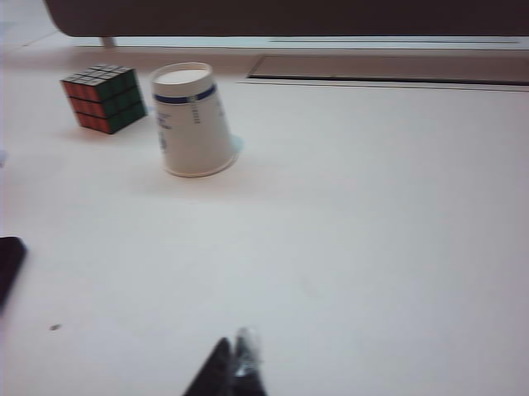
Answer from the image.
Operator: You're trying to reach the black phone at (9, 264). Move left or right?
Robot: Going by the photo, left.
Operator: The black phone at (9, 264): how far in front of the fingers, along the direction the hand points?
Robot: 13.6 cm in the pointing direction.
